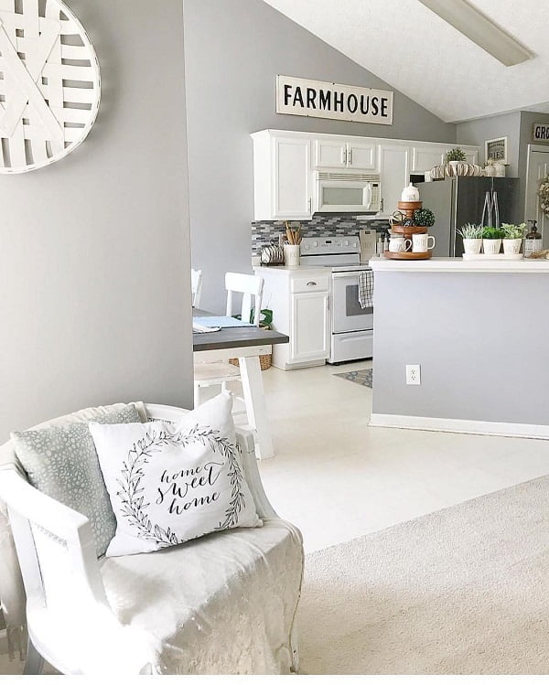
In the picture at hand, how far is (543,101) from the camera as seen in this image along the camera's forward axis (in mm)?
5988

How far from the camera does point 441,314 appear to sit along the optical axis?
4.01 metres

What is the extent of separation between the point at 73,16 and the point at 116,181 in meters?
0.47

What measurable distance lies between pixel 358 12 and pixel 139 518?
5.08 metres

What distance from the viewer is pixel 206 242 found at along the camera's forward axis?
5.80 m

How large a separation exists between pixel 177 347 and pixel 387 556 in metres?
1.16

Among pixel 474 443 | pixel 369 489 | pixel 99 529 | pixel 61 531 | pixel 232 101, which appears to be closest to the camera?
pixel 61 531

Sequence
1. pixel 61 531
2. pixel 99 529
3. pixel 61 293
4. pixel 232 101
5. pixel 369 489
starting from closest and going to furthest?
pixel 61 531
pixel 99 529
pixel 61 293
pixel 369 489
pixel 232 101

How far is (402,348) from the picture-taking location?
4.12m

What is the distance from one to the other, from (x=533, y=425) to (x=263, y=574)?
9.14ft

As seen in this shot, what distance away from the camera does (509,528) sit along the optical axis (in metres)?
2.77

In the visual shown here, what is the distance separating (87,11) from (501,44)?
14.3ft

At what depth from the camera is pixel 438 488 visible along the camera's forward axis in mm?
3189

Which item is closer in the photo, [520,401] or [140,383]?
[140,383]

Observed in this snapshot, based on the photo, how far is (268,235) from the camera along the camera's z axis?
613cm

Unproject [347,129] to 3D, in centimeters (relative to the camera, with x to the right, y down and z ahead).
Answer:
(71, -207, 631)

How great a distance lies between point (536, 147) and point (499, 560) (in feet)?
16.8

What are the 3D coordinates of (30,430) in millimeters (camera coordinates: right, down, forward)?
(-637, 229, 1693)

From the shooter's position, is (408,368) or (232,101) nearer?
(408,368)

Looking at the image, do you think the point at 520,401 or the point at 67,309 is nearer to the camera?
the point at 67,309

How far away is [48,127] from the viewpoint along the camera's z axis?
187 cm

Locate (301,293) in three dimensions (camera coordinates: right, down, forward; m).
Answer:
(0.23, -0.43, 5.62)

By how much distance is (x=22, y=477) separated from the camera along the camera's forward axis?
155cm
